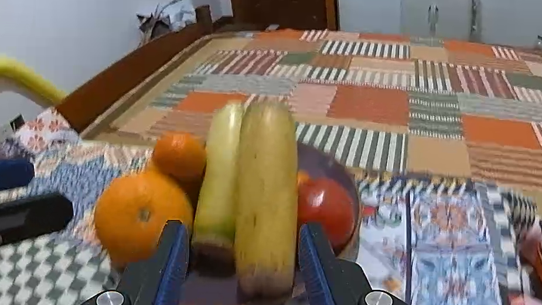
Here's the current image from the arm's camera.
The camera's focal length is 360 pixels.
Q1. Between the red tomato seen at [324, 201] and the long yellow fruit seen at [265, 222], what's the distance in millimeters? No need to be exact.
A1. around 48 millimeters

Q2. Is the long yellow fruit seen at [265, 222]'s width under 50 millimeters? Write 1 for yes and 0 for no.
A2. 1

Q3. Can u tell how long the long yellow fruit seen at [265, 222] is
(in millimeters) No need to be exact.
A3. around 116 millimeters

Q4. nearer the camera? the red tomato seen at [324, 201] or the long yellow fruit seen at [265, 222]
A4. the long yellow fruit

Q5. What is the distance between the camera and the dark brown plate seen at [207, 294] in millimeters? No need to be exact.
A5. around 218 millimeters

